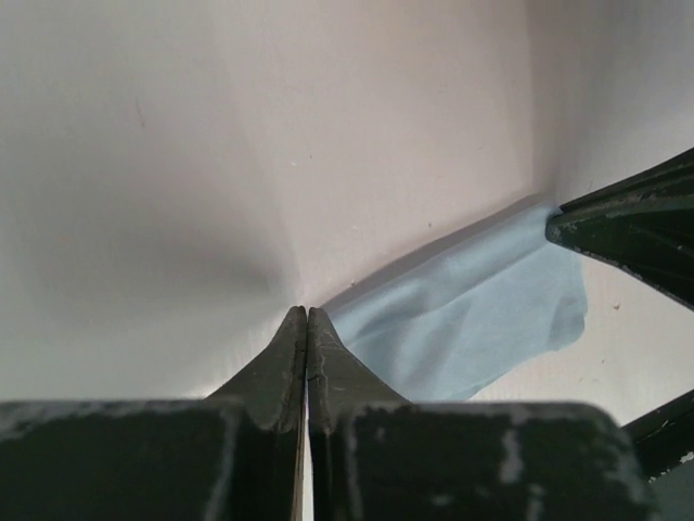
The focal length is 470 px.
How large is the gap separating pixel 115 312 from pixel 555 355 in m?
0.190

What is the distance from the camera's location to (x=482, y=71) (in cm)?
17.9

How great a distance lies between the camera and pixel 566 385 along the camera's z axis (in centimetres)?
23.0

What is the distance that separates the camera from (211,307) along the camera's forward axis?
150 millimetres

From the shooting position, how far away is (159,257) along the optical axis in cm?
14.1

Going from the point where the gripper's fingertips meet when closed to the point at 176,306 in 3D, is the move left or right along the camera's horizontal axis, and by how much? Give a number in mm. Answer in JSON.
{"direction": "left", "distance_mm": 42}

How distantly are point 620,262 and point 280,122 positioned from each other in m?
0.139

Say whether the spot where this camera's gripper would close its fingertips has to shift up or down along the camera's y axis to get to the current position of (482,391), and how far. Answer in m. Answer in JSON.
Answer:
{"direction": "down", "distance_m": 0.038}

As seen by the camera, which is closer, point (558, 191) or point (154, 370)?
point (154, 370)

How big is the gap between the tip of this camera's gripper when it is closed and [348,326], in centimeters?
2.7

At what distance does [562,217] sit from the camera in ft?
0.643

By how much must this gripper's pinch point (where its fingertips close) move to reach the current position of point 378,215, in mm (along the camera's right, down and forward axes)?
(24, -35, 22)

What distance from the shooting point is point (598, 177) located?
8.44 inches

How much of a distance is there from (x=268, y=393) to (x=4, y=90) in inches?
4.29

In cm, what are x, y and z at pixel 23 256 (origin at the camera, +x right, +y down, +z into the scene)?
(-9.1, -0.1, 12.5)

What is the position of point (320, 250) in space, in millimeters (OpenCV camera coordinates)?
(-10, -4, 163)

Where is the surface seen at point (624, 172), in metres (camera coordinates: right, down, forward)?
(0.125, -0.040, 0.221)

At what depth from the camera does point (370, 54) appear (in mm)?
159

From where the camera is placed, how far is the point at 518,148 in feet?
0.633

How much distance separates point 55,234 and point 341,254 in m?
0.090

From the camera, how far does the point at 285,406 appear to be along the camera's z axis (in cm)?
7.3

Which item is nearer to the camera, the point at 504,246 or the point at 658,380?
the point at 504,246

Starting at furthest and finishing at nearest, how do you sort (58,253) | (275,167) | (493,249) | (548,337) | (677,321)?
(677,321)
(548,337)
(493,249)
(275,167)
(58,253)

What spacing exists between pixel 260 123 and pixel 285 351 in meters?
0.079

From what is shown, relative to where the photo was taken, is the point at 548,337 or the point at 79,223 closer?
the point at 79,223

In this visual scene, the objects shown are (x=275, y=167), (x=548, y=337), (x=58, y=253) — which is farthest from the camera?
(x=548, y=337)

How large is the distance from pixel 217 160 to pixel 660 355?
0.249m
